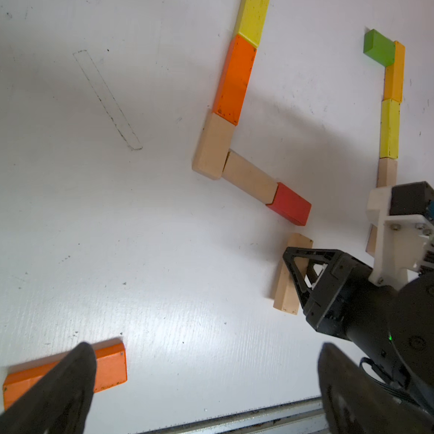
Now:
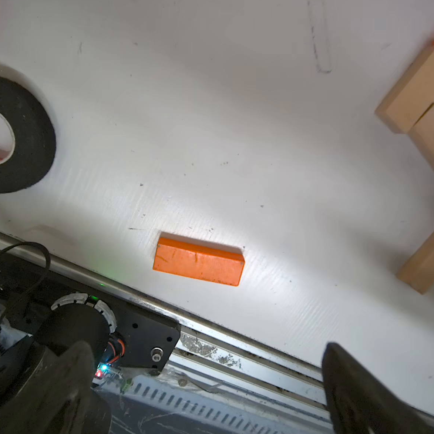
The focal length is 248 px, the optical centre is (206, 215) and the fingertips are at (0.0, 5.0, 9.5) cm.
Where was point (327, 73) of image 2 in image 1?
[139, 149]
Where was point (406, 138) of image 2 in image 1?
[224, 181]
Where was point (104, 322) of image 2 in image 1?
out of view
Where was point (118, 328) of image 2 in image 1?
out of view
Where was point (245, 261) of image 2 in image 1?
[125, 348]
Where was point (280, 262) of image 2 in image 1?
[165, 328]
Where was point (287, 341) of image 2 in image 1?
[207, 406]
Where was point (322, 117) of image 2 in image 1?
[150, 185]
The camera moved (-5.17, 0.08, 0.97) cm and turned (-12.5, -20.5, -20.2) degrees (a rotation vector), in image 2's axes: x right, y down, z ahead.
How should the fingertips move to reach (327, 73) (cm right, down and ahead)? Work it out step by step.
Same point in image 1: (139, 149)
Lens distortion: small
With the camera's turn undone = (139, 149) rotated by (12.5, 20.5, 20.2) degrees = (265, 83)
Disparity in x = 265 - 327 = -62 px
Pixels from centre = 265 - 206 = 59 px
Depth = (focal length * move right - pixels from centre * move ahead) / disparity = (248 * (-5.17) - 59 * 0.97) / (-62) = (-1282.16 - 57.23) / (-62) = -1339.39 / (-62) = 21.6 cm
Right of the camera: about 10.6 cm
Down from the camera: about -11.6 cm
From the fingertips = (right, down, depth) - fingertips = (10.6, -11.6, 21.6) - (0.0, 5.0, 9.5) = (10.6, -16.6, 12.1) cm
Between the fingers? no
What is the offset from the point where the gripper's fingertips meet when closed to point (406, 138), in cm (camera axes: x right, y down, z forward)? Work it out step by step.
Same point in image 1: (224, 181)
Lens distortion: small
With the camera's turn undone = (224, 181) rotated by (12.5, 20.5, 20.2) degrees = (346, 144)
Disparity in x = 346 - 406 = -60 px
Pixels from centre = 346 - 206 = 140 px
Depth = (focal length * move right - pixels from centre * move ahead) / disparity = (248 * (-5.17) - 140 * 0.97) / (-60) = (-1282.16 - 135.8) / (-60) = -1417.96 / (-60) = 23.6 cm
Right of the camera: about 19.1 cm
Down from the camera: about -6.9 cm
From the fingertips = (right, down, depth) - fingertips = (19.1, -6.9, 23.6) - (0.0, 5.0, 9.5) = (19.1, -11.9, 14.1) cm
Between the fingers? no
